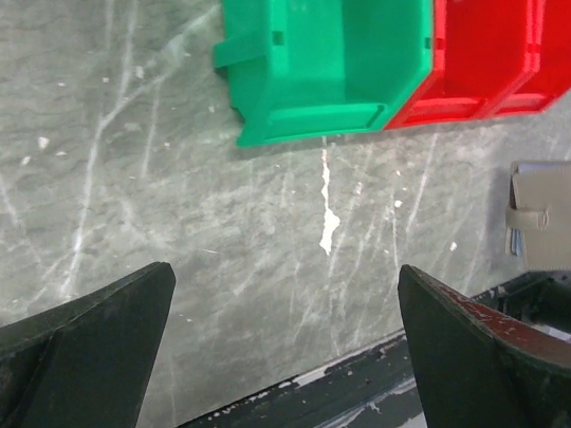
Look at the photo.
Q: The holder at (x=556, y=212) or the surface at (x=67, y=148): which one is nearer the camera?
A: the surface at (x=67, y=148)
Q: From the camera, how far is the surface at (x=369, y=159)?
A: about 35.9 centimeters
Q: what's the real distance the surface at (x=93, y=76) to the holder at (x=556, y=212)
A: about 42.4 centimeters
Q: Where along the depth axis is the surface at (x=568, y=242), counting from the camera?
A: about 40.6 centimeters
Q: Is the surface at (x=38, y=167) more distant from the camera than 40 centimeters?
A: no
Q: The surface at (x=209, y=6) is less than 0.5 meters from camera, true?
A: yes
